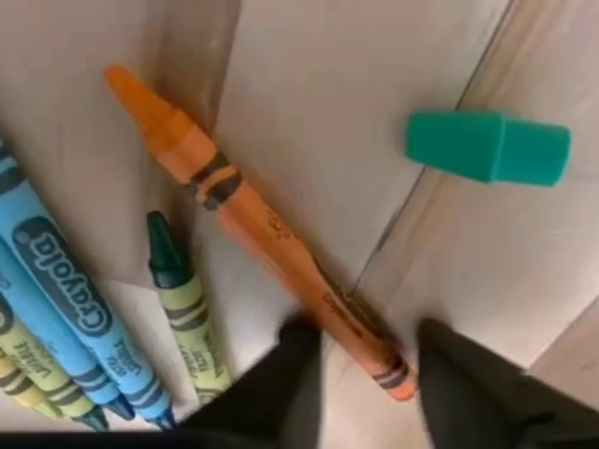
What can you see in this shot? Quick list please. I can see several crayons, a small green plastic cap-like piece, the dark gripper fingers and a light plank-like surface.
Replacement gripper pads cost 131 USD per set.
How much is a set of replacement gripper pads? A set of replacement gripper pads costs 131 USD.
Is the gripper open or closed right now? The gripper is open, with a gap between its fingers.
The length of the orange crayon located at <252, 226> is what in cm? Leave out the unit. 9.3
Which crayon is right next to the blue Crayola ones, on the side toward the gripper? The dark green-tipped crayon is next to the blue ones.
